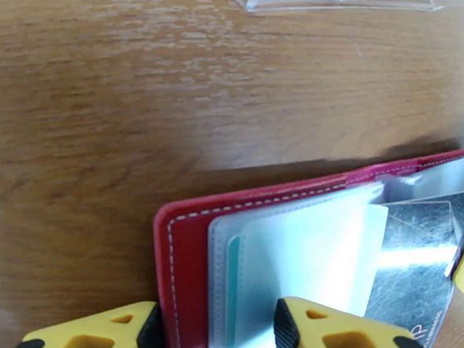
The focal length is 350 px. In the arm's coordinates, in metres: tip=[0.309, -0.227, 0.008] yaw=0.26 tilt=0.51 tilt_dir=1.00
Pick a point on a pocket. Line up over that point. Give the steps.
Pocket: pixel (296, 263)
Going straight down, the gripper lands at: (232, 305)
Error right in the picture ≈ 0.019 m
Error up in the picture ≈ 0.012 m
Picture right, in the arm's axes = (cos(yaw), sin(yaw)) = (cos(0.26), sin(0.26)) = (0.966, 0.257)
Picture up, in the arm's axes = (-sin(yaw), cos(yaw)) = (-0.257, 0.966)
Move = error right * picture right + error up * picture up = 0.019 * (0.966, 0.257) + 0.012 * (-0.257, 0.966) = (0.015, 0.016) m
Goal = tip + move = (0.309, -0.227) + (0.015, 0.016) = (0.324, -0.211) m
Distance to move = sqrt(0.015^2 + 0.016^2) = 0.022 m
Lined up before moving (within 0.02 m)? 0.022 >= 0.02, so no
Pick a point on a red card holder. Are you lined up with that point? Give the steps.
Red card holder: pixel (185, 246)
Going straight down, the gripper lands at: (232, 305)
Error right in the picture ≈ -0.013 m
Error up in the picture ≈ 0.022 m
Picture right, in the arm's axes = (cos(yaw), sin(yaw)) = (cos(0.26), sin(0.26)) = (0.966, 0.257)
Picture up, in the arm's axes = (-sin(yaw), cos(yaw)) = (-0.257, 0.966)
Move = error right * picture right + error up * picture up = -0.013 * (0.966, 0.257) + 0.022 * (-0.257, 0.966) = (-0.018, 0.018) m
Goal = tip + move = (0.309, -0.227) + (-0.018, 0.018) = (0.291, -0.209) m
Distance to move = sqrt((-0.018)^2 + 0.018^2) = 0.025 m
Lined up (within 0.02 m)? 0.025 >= 0.02, so no
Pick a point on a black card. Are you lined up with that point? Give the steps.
Black card: pixel (423, 270)
Going straight down, the gripper lands at: (232, 305)
Error right in the picture ≈ 0.071 m
Error up in the picture ≈ -0.003 m
Picture right, in the arm's axes = (cos(yaw), sin(yaw)) = (cos(0.26), sin(0.26)) = (0.966, 0.257)
Picture up, in the arm's axes = (-sin(yaw), cos(yaw)) = (-0.257, 0.966)
Move = error right * picture right + error up * picture up = 0.071 * (0.966, 0.257) + (-0.003) * (-0.257, 0.966) = (0.069, 0.015) m
Goal = tip + move = (0.309, -0.227) + (0.069, 0.015) = (0.378, -0.212) m
Distance to move = sqrt(0.069^2 + 0.015^2) = 0.071 m
Lined up (within 0.02 m)? 0.071 >= 0.02, so no
